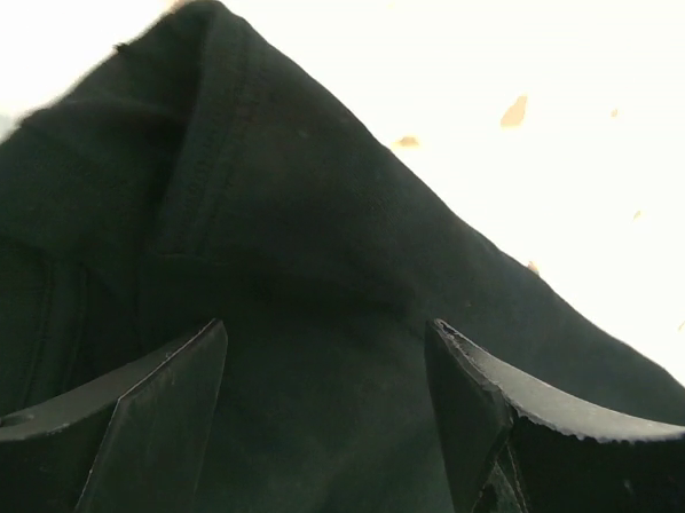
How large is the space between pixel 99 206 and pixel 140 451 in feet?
0.217

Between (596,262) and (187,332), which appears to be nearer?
(187,332)

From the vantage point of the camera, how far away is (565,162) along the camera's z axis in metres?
0.217

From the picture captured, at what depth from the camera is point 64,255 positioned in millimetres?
122

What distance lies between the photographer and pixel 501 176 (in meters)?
0.198

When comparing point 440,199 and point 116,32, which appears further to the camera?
point 440,199

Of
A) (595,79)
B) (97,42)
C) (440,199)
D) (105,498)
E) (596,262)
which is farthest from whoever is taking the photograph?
(596,262)

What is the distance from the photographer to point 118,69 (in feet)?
0.391

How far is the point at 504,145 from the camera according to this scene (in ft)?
0.638

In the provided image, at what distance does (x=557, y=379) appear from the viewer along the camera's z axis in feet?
0.767

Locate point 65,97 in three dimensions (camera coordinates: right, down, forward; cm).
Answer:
(-7.2, -4.1, 11.5)

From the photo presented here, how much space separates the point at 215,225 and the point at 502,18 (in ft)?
0.458

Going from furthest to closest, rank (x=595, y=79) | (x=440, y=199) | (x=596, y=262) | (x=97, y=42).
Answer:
(x=596, y=262)
(x=595, y=79)
(x=440, y=199)
(x=97, y=42)

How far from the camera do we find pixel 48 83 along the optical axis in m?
0.114

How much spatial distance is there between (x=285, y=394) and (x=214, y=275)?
0.051m

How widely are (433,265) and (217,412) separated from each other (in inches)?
3.79

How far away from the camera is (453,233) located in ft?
0.595

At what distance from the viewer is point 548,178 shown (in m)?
0.214

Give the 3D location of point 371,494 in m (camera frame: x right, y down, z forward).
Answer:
(0.012, 0.101, 0.188)

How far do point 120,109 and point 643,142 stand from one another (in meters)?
0.261

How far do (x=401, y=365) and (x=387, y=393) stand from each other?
1.2 cm

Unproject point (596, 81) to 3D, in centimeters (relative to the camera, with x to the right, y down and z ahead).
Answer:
(12.3, -8.5, 21.3)

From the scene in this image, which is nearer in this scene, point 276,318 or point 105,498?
point 105,498
